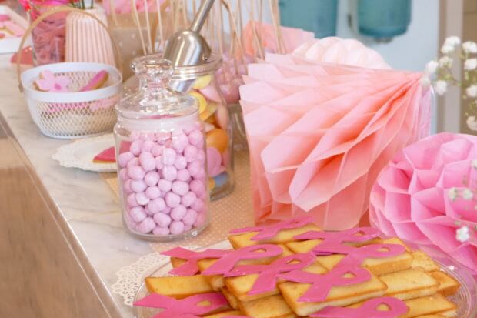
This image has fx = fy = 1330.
Operator: In this picture, how far from the camera is the pink tissue pom pom at x=434, y=208? (in feet) Roughly is fine. Write numbers in words.
Robot: Four feet
Operator: How far are the pink tissue pom pom at x=434, y=208 and the white paper doily at x=137, y=275 from each other? (in feet) Roughly is fine. Write numbers in words.
Robot: One foot
Operator: What's farther from the viewpoint: the white paper doily at x=137, y=275 or the white wire basket?
Robot: The white wire basket
Operator: The glass candy jar at x=161, y=158 less wide than 0.4 feet? (yes/no)
Robot: Yes
Operator: Would the white wire basket go between two walls 0.6 feet apart? (yes/no)
Robot: Yes
